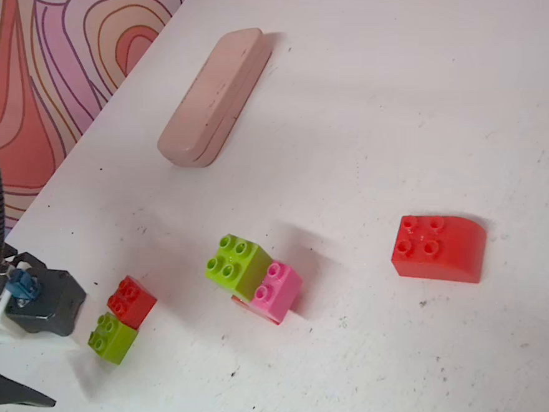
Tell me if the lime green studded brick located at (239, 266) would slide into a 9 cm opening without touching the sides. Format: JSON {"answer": true}
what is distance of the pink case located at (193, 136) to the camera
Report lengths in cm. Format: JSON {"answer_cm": 43.2}
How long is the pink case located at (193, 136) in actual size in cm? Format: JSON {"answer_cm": 17.0}
